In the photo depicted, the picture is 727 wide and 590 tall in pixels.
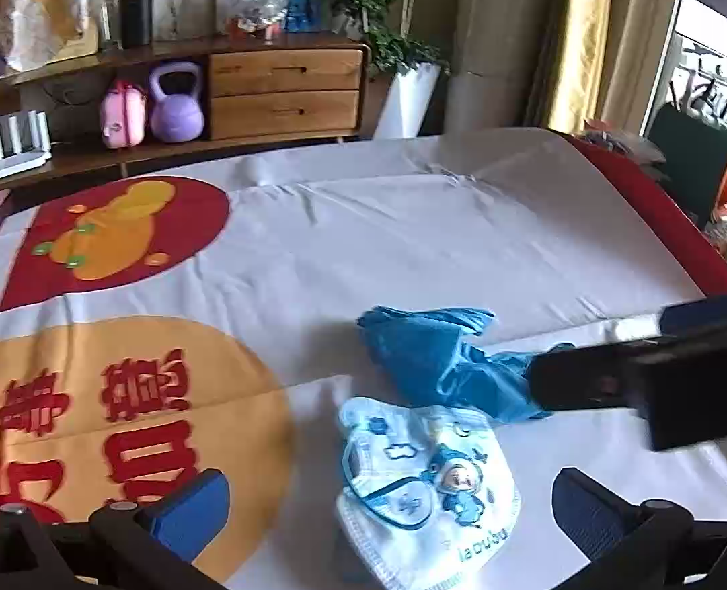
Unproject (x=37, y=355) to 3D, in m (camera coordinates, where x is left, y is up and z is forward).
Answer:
(0.223, -0.035, 0.291)

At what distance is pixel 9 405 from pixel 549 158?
22.58 inches

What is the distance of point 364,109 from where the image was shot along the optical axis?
1716mm

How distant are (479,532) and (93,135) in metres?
1.850

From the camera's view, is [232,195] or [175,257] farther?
[232,195]

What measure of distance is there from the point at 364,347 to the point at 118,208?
314mm

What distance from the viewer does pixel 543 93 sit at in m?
1.626

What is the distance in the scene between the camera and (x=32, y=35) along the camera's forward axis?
1273 mm

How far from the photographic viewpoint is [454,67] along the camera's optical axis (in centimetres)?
176.6

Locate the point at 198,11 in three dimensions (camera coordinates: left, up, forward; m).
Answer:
(0.614, 1.061, 1.581)

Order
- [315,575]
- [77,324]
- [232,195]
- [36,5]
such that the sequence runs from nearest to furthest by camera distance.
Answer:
[315,575], [77,324], [232,195], [36,5]

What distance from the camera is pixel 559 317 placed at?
370 mm

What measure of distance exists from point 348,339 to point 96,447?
17.1 cm

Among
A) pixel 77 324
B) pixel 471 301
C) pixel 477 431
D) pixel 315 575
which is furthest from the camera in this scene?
pixel 471 301

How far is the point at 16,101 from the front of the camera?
1328 mm

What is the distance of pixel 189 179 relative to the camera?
522 millimetres

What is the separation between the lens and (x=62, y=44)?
1.342 meters

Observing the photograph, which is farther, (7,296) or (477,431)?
(7,296)

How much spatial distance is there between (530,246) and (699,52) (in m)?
1.959

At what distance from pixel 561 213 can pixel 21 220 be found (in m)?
0.575

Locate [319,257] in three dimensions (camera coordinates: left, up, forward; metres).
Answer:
(0.036, 0.030, 0.408)

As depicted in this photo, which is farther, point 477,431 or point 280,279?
point 280,279

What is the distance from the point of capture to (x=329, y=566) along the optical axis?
0.199 metres
